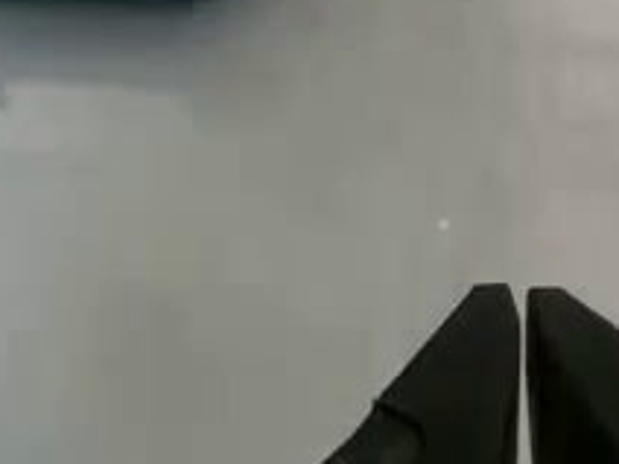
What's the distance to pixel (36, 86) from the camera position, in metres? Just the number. 0.377
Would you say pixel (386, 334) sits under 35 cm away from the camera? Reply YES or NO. YES
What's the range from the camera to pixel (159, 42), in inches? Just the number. 15.1
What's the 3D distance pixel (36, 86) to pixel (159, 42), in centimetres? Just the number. 4.9
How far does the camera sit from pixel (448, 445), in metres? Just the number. 0.069
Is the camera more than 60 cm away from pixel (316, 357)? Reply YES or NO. NO
